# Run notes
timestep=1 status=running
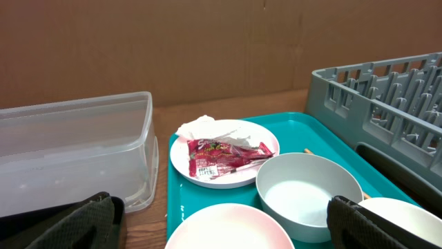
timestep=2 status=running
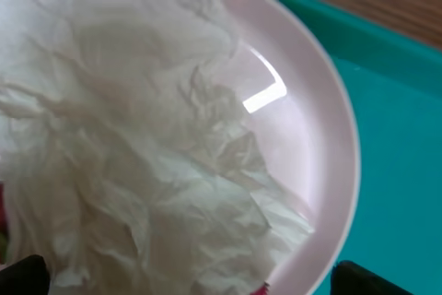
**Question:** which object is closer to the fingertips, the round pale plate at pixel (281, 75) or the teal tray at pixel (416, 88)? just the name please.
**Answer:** round pale plate

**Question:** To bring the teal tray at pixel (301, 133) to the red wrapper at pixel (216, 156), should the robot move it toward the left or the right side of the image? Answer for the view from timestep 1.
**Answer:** left

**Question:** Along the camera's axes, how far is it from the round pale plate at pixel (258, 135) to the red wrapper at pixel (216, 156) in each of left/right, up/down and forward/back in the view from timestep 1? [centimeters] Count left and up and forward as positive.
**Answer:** [+7.7, -2.9, -8.0]

